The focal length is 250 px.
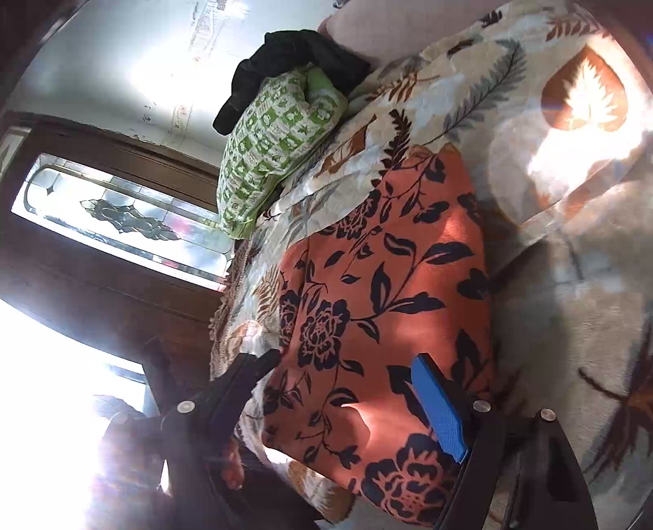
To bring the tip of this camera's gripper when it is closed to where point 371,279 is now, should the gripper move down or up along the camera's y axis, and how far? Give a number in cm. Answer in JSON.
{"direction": "up", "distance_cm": 4.2}

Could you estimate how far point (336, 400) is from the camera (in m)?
0.177

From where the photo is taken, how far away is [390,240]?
0.188m

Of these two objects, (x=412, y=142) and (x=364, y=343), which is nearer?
(x=364, y=343)

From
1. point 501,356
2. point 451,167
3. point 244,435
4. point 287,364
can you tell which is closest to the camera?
point 501,356

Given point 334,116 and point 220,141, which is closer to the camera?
point 334,116

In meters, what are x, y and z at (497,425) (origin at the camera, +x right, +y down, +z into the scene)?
(0.054, 0.045, 0.059)

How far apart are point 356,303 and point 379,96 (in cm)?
43.0

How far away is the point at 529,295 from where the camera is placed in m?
0.130

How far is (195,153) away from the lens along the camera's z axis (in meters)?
1.003

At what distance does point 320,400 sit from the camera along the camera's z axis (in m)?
0.193

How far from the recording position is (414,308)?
0.483 ft

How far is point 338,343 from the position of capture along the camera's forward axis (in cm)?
20.3

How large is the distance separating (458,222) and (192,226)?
117.5 centimetres

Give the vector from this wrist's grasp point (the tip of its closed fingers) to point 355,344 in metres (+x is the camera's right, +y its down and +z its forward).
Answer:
(0.017, 0.006, 0.057)

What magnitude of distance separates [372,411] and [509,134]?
10.62 inches

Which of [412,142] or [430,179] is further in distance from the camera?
[412,142]

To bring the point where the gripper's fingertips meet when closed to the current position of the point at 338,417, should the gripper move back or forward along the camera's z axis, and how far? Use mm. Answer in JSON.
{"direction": "forward", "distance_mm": 42}

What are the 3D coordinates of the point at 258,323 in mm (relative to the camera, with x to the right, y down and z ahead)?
(-136, 66, 452)

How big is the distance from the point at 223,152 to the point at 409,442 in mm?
1394

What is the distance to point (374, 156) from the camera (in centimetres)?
32.0

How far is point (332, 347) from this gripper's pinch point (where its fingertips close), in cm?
7.9

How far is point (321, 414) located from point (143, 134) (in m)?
1.426

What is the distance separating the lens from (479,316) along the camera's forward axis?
0.416 ft

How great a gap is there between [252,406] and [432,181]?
41.5cm

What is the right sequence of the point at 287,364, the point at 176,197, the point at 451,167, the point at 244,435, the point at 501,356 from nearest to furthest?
1. the point at 501,356
2. the point at 451,167
3. the point at 287,364
4. the point at 244,435
5. the point at 176,197

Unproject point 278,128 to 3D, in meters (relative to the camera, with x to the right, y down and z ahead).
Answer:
(-0.107, -0.320, 0.425)
